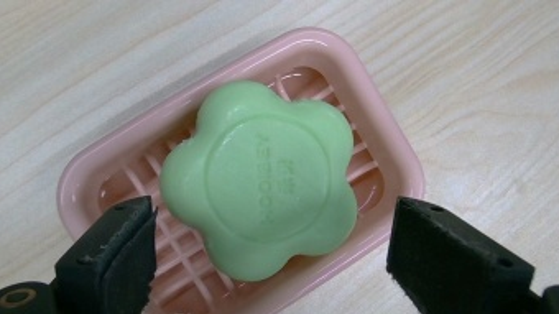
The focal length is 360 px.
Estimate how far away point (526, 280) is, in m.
0.07
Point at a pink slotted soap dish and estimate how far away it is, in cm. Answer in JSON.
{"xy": [74, 186], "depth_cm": 12.5}
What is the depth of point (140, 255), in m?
0.08
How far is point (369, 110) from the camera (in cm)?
13.3
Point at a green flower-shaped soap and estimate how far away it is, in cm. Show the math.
Location: (258, 176)
Endpoints: (204, 101), (330, 253)
Size in pixels = sqrt((330 - 204)^2 + (253 - 101)^2) = 197 px
Physical size ≈ 6.3 cm
Distance = focal length * physical size / size in pixels = 360 * 6.3 / 197 = 11.5 cm
